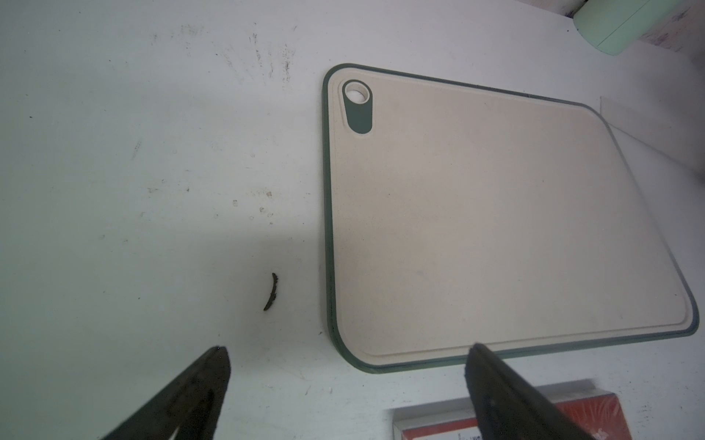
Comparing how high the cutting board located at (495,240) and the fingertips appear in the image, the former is higher.
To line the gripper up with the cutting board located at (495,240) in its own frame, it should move 14.3 cm to the right and 4.0 cm down.
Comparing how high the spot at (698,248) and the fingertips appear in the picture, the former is higher.
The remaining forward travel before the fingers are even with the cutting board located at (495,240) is 14.2 cm.
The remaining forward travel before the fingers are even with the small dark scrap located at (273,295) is 7.5 cm.
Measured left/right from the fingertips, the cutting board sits 14.3 cm to the right.
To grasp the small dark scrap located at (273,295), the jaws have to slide left.
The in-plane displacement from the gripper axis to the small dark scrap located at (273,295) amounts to 5.6 cm to the left and 4.3 cm down.
